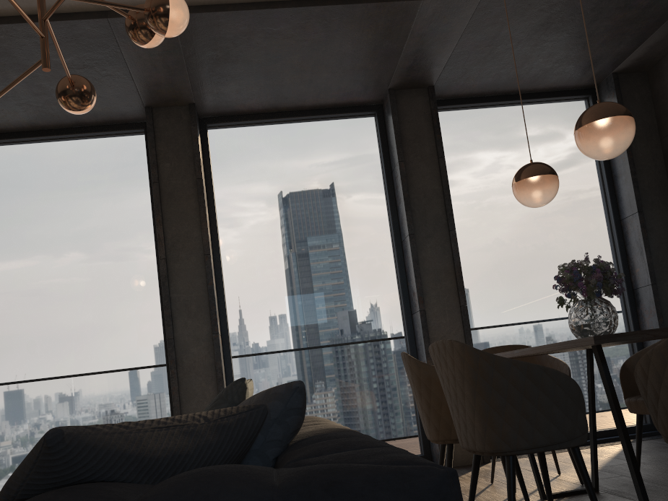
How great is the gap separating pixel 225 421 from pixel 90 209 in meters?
4.22

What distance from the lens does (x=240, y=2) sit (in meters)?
3.99

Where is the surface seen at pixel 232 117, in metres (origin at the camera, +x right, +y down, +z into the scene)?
(-0.83, -1.08, 5.34)

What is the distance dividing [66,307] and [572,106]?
4559 mm

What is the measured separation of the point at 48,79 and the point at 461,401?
3625mm

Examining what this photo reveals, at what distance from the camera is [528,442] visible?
225cm

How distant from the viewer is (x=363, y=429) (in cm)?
492

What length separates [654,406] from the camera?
2052 mm

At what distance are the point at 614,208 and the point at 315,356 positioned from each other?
2.86 meters

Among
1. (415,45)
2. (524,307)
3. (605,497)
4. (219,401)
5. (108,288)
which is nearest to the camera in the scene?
(219,401)

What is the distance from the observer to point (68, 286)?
4.94 metres

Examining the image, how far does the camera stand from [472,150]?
555 centimetres

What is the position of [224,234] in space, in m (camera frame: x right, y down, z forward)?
(-0.88, -0.12, 5.16)

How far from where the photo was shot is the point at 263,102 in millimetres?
5216

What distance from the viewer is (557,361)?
382 centimetres

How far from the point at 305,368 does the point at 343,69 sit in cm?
228

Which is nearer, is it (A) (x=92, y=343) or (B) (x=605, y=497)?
(B) (x=605, y=497)

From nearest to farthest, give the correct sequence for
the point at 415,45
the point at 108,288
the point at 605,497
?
the point at 605,497 < the point at 415,45 < the point at 108,288

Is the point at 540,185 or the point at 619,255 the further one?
the point at 619,255

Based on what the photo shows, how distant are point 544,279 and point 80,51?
3.88 metres

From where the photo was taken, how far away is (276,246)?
518 centimetres

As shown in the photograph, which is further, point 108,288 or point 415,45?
point 108,288

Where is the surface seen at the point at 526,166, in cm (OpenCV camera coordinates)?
(101, -44, 341)
